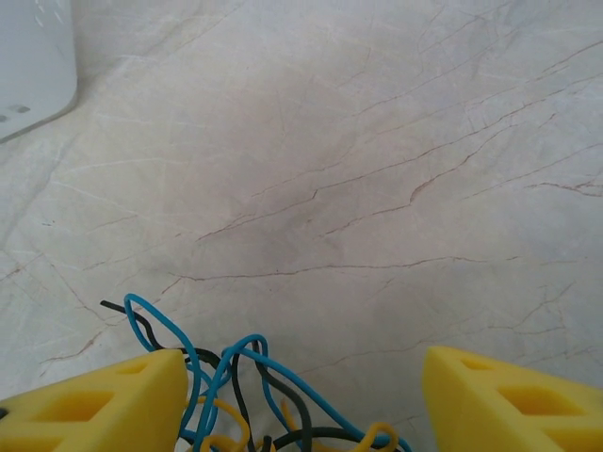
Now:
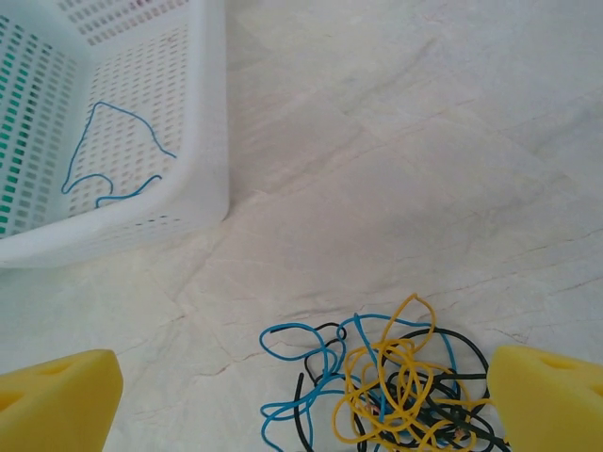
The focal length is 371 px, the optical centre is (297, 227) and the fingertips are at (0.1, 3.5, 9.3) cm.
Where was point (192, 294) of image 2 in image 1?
[31, 231]
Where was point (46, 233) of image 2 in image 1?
out of view
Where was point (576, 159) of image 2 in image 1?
out of view
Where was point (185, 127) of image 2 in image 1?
out of view
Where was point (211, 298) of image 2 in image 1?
[62, 232]
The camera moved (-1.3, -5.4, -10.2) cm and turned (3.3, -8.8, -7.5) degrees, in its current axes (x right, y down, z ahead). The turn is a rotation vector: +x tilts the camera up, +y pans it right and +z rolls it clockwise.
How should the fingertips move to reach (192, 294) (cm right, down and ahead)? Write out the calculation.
In image 1: (31, 231)
Lens distortion: small
Corrected for the turn = (31, 231) rotated by (-3.3, 8.8, 7.5) degrees = (109, 223)
Shift in x = 109 − 192 = -83 px
Pixels from centre = 109 − 297 = -188 px
Depth = (focal length × move right − pixels from centre × move ahead) / shift = (371 × (-1.3) − (-188) × (-10.2)) / (-83) = (-482.3 − 1917.6) / (-83) = -2399.9 / (-83) = 28.9 cm
Right of the camera = (x − centre x) × depth / focal length = (192 − 297) × 28.9 / 371 = -8.2 cm
Down from the camera = (y − centre y) × depth / focal length = (294 − 227) × 28.9 / 371 = 5.2 cm
From the fingertips = (right, down, depth) − fingertips = (-8.2, 5.2, 28.9) − (0.1, 3.5, 9.3) = (-8.3, 1.7, 19.6) cm
Between the fingers? no
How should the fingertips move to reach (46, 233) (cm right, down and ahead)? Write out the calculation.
In image 1: out of view, so can't triangulate
Depth by eye ≈ 21.1 cm
Right of the camera = (x − centre x) × depth / focal length = (46 − 297) × 21.1 / 371 = -14.3 cm
Down from the camera = (y − centre y) × depth / focal length = (233 − 227) × 21.1 / 371 = 0.3 cm
From the fingertips = (right, down, depth) − fingertips = (-14.3, 0.3, 21.1) − (0.1, 3.5, 9.3) = (-14.4, -3.2, 11.8) cm
Between the fingers? no
